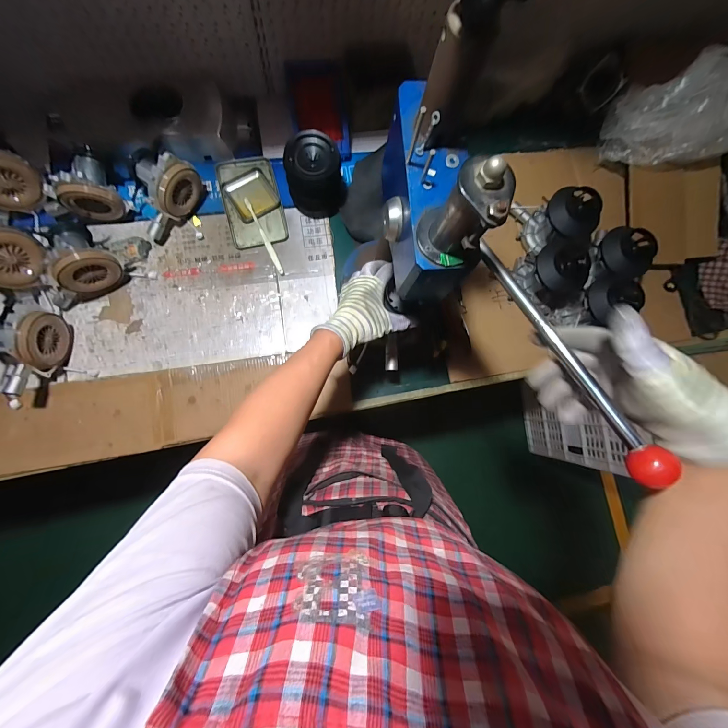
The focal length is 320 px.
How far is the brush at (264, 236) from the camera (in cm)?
66.9
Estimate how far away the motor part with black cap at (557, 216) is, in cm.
69.8
